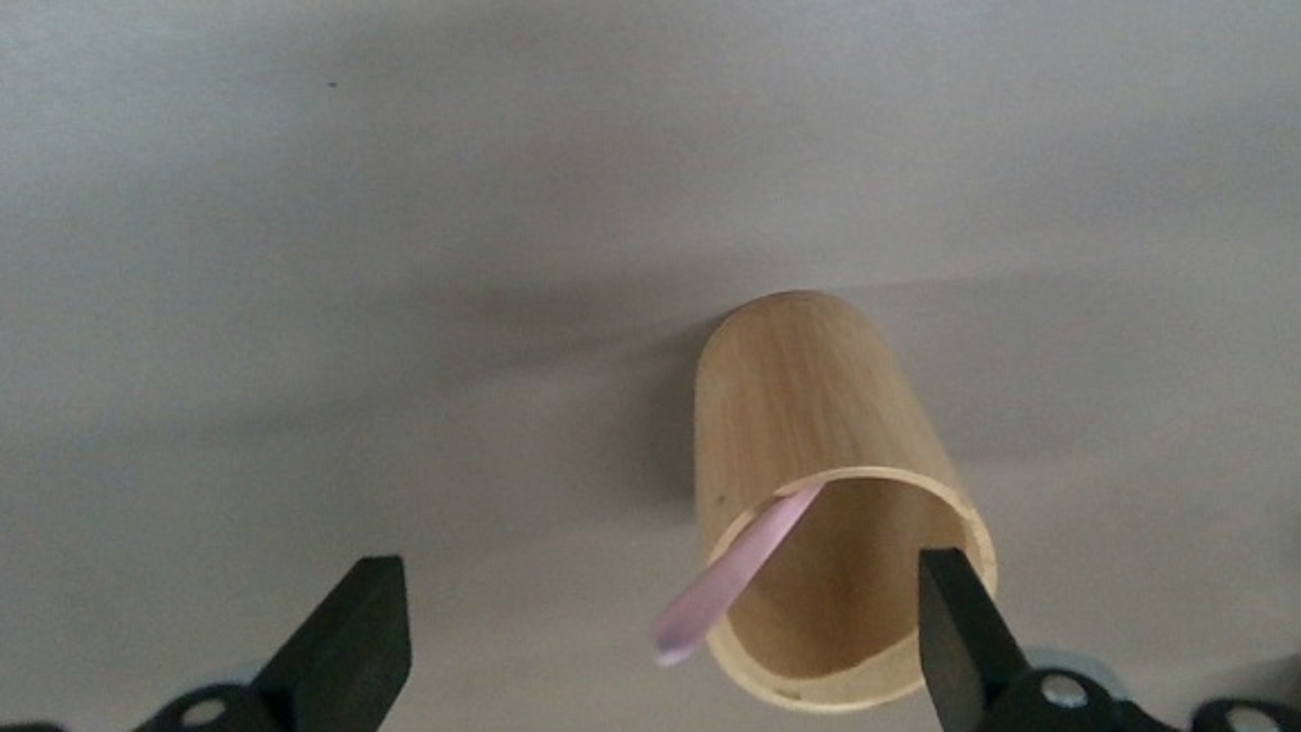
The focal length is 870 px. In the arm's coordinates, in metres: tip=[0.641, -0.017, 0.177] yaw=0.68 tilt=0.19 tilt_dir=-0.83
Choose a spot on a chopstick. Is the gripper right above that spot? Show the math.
Chopstick: at (724, 580)
Spot straight below the gripper: (684, 267)
Gap right in the picture ≈ 0.011 m
Gap up in the picture ≈ -0.026 m
Picture right, in the arm's axes = (cos(yaw), sin(yaw)) = (cos(0.68), sin(0.68)) = (0.778, 0.629)
Picture up, in the arm's axes = (-sin(yaw), cos(yaw)) = (-0.629, 0.778)
Move = gap right × picture right + gap up × picture up = 0.011 × (0.778, 0.629) + (-0.026) × (-0.629, 0.778) = (0.025, -0.013) m
Target = tip + move = (0.641, -0.017) + (0.025, -0.013) = (0.666, -0.030) m
Distance to move = √(0.025² + (-0.013)²) = 0.028 m
Lined up (within 0.02 m)? 0.028 ≥ 0.02, so no
